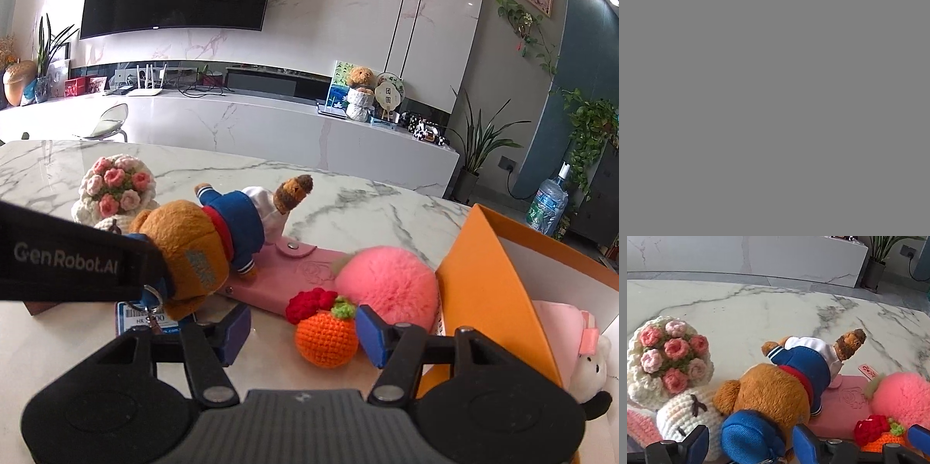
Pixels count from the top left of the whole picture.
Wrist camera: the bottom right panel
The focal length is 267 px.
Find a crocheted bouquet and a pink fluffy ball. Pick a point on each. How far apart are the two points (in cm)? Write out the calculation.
Crocheted bouquet: pixel (668, 360), depth: about 18.0 cm
Pink fluffy ball: pixel (904, 399), depth: about 21.7 cm
Gap across the image: about 20.2 cm
Depth gap = 21.7 - 18.0 = 3.7 cm
Straight-line distance = sqrt(gap across the image^2 + depth gap^2) = sqrt(20.2^2 + 3.7^2) = 20.5 cm
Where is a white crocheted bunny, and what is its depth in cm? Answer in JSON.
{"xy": [687, 414], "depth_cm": 17.4}
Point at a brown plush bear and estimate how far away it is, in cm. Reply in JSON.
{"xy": [769, 393], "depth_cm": 17.6}
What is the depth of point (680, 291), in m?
0.393
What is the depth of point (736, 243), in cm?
129.5
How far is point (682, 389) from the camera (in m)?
0.184
